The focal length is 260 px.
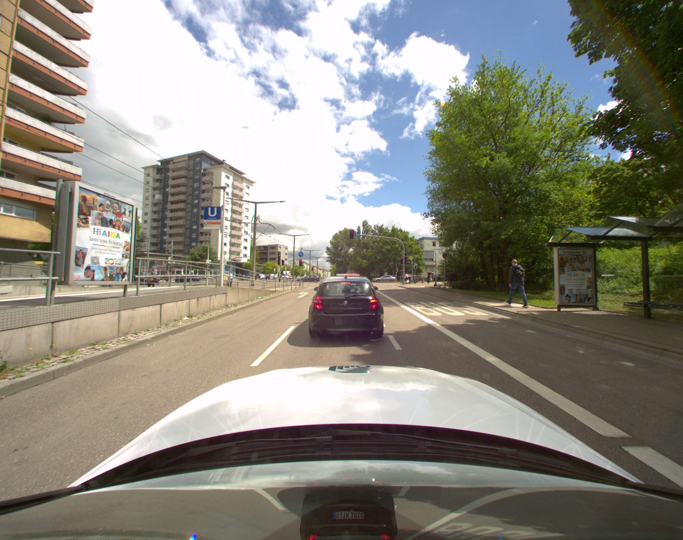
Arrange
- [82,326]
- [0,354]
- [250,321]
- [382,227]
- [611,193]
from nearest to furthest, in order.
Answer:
[0,354] → [82,326] → [250,321] → [611,193] → [382,227]

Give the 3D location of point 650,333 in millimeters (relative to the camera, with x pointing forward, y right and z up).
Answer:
(5475, 6526, -1369)

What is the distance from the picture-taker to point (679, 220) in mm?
5983

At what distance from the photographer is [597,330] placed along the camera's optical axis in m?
5.76

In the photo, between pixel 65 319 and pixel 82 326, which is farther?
pixel 82 326

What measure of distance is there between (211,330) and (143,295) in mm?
1758

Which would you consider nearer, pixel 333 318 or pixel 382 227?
pixel 333 318

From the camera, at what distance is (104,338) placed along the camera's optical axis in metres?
5.09

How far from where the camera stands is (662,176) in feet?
26.8

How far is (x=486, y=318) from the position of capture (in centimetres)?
811

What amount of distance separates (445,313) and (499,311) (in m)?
2.02

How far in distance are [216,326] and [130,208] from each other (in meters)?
3.50

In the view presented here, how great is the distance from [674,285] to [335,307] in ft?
47.7

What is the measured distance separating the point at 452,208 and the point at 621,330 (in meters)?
12.9

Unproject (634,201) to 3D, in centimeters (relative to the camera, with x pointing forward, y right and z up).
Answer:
(2422, 2727, 623)

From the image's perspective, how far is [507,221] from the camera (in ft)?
42.4

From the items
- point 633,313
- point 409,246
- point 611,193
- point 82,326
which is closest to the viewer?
point 82,326

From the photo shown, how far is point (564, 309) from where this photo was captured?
916 cm

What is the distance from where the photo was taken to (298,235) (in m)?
53.4

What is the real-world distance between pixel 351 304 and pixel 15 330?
17.2ft

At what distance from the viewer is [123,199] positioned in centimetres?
560

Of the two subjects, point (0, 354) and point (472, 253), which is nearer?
point (0, 354)

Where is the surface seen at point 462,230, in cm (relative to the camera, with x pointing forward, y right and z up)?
(1499, 681, 219)
